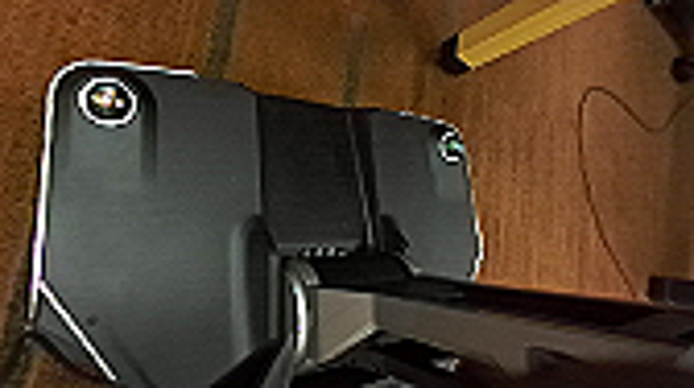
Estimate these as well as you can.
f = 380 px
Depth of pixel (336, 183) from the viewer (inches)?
23.1
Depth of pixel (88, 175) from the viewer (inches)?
15.6
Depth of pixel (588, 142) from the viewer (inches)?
60.1
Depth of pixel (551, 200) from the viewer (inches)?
53.8
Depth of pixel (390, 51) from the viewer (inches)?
39.4
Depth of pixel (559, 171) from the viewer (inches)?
55.3
